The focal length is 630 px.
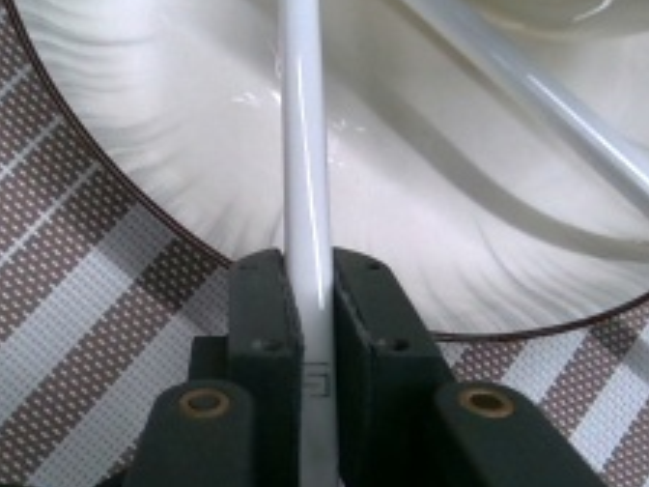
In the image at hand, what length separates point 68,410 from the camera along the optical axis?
12.4 cm

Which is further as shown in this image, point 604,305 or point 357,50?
point 357,50

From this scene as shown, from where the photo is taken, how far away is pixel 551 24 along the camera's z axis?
126 millimetres

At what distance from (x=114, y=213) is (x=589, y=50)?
12.2cm

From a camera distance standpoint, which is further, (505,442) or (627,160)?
(627,160)

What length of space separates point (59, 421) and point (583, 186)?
12.9 centimetres

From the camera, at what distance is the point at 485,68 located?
0.13m

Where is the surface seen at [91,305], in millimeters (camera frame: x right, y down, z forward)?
(-49, 13, 128)

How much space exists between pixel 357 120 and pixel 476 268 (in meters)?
0.04

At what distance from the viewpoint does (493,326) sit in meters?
0.12

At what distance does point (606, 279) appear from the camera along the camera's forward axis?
0.446ft

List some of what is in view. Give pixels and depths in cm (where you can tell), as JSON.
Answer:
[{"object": "white chopstick", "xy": [302, 210]}, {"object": "plate", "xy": [114, 108], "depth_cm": 11.7}]

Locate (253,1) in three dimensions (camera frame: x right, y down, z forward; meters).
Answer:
(-0.016, -0.054, 0.142)

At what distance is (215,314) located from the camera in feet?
0.45

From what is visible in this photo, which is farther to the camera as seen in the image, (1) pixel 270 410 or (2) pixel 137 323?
(2) pixel 137 323

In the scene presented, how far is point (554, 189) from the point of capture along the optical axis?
155 millimetres

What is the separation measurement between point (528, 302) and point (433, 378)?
61mm

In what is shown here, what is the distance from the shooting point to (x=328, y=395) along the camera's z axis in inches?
3.47
